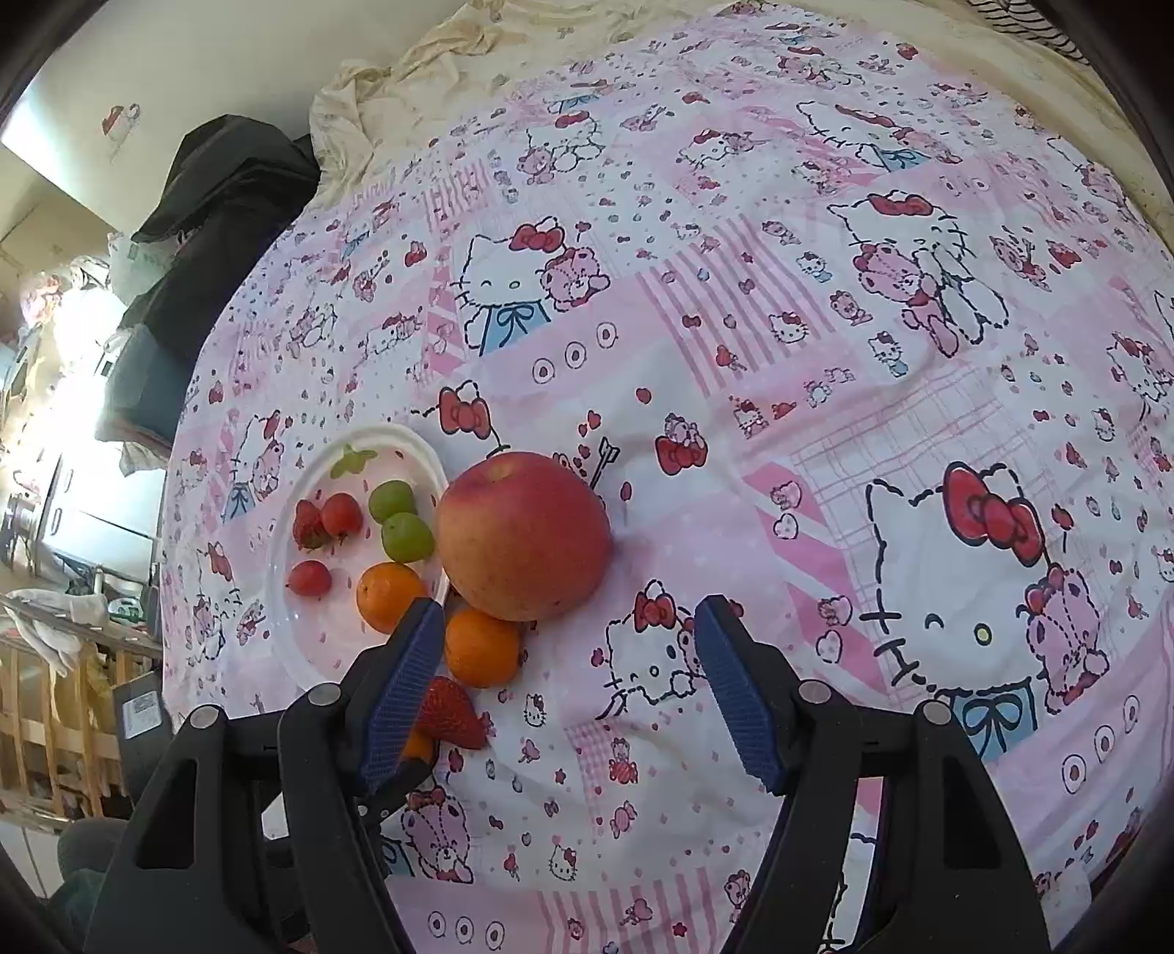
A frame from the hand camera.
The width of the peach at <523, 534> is 8 centimetres.
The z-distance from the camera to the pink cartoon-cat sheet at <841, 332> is 19 centimetres.
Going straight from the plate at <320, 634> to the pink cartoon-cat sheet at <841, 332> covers 39 centimetres.
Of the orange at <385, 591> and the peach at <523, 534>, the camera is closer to the peach.
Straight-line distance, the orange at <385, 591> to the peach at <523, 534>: 11 centimetres.
